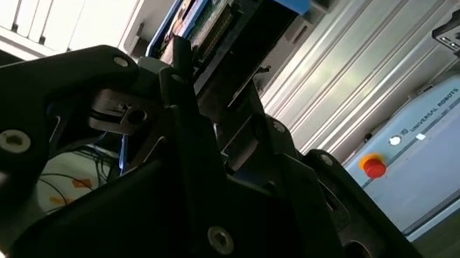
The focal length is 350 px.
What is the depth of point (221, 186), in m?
0.079
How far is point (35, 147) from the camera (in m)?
0.070
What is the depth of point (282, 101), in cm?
52.0
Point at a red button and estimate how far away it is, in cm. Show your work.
Location: (373, 167)
Endpoints: (363, 168), (385, 168)
Size in pixels = 385 - 363 = 22 px
Real size ≈ 3.2 cm
Distance from the camera = focal length × real size / size in pixels = 350 × 3.2 / 22 = 50.9 cm
